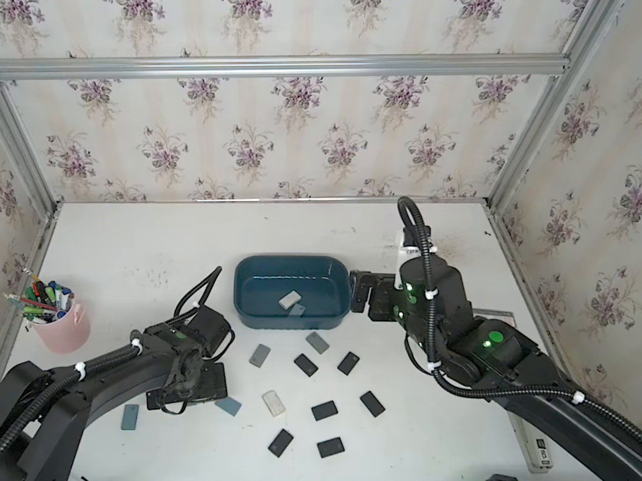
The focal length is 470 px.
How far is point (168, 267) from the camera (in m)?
1.086
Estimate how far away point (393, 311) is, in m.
0.659
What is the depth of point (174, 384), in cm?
64.5
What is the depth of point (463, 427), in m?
0.861
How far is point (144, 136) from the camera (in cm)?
111.6
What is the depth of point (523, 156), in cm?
112.9
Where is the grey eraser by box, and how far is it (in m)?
(316, 342), 0.964 m
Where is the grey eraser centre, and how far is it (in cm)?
(260, 353), 94.8 cm
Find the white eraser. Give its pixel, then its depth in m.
(271, 398), 0.885 m
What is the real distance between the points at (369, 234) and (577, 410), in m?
0.722
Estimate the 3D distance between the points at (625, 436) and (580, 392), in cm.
4.9
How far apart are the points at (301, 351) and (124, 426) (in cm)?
36.2
